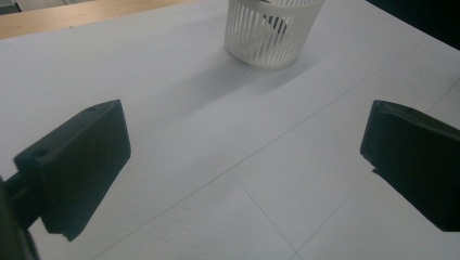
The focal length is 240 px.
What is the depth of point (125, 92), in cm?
27.1
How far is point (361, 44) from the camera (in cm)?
42.4
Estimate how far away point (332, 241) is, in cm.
20.6
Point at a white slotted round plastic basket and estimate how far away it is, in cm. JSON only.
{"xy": [269, 24], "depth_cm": 27.6}
